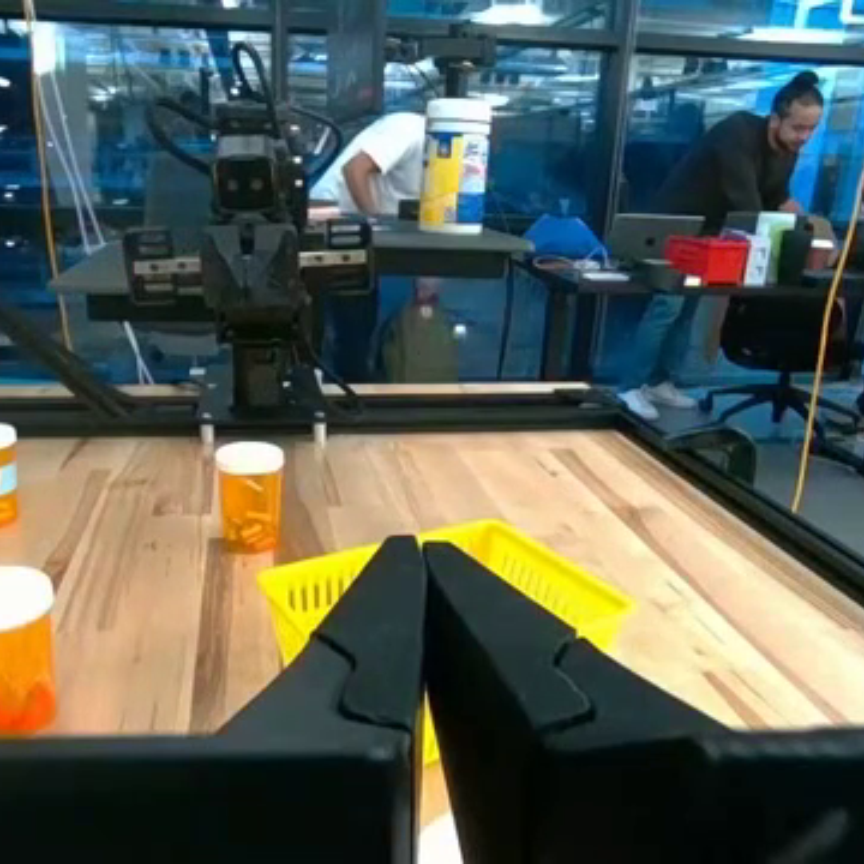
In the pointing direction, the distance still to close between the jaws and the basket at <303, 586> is 9.6in.
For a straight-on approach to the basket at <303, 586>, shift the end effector 1.5in to the left and 6.0in down.
